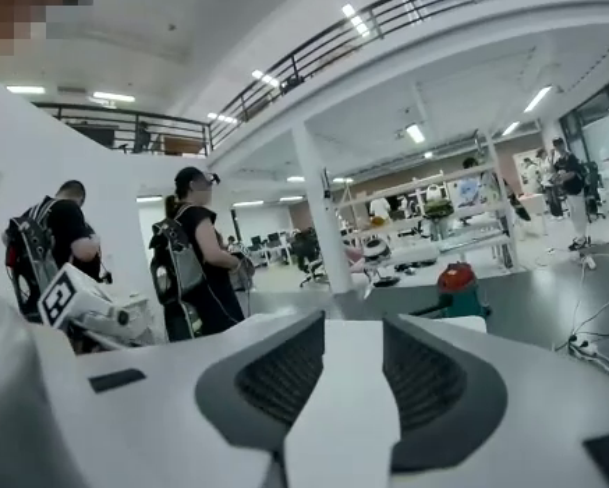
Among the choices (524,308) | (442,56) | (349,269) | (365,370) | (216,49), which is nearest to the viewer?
(365,370)

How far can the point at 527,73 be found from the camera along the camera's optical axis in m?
1.435

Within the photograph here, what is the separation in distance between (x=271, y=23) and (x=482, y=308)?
5168 millimetres

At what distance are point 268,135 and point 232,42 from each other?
2.609 metres

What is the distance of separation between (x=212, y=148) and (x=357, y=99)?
3326 millimetres

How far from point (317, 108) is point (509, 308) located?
2.906 metres

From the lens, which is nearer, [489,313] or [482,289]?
[489,313]

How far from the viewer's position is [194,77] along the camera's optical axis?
4041 millimetres

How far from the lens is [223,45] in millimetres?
3238

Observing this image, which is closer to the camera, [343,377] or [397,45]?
[343,377]

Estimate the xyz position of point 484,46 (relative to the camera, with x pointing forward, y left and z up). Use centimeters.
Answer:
(104.4, -168.7, 193.6)

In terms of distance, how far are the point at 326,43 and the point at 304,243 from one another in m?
3.598

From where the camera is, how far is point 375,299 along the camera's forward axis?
2451 mm

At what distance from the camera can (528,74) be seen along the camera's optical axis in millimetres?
1452

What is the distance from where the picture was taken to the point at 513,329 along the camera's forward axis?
3.088ft

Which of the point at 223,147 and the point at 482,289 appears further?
the point at 223,147

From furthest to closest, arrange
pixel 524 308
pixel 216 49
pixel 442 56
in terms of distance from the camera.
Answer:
pixel 216 49 > pixel 442 56 > pixel 524 308

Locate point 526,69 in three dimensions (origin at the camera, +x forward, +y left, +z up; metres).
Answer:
(1.369, -3.167, 2.544)

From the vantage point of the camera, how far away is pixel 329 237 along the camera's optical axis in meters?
2.644

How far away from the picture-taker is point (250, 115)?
353.7cm

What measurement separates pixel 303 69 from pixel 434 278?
3608 mm

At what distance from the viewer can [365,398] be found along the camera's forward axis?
10.77 inches

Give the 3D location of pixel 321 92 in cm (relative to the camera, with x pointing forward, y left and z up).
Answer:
(222.4, -13.6, 186.3)
